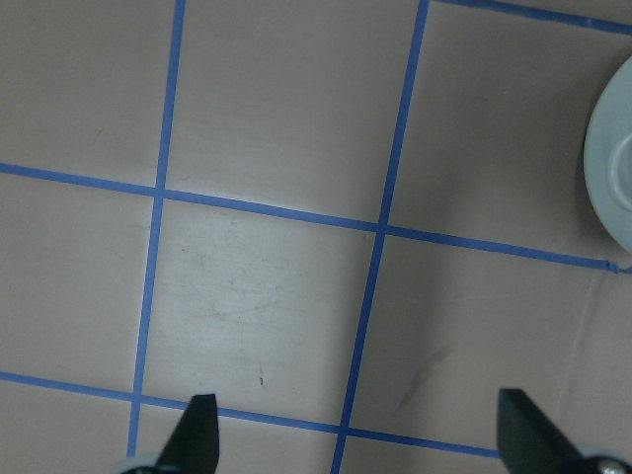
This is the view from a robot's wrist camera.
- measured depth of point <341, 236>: 49.2 centimeters
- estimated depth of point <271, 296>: 50.3 centimeters
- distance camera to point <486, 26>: 45.5 centimeters
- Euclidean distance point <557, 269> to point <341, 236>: 23.7 centimeters
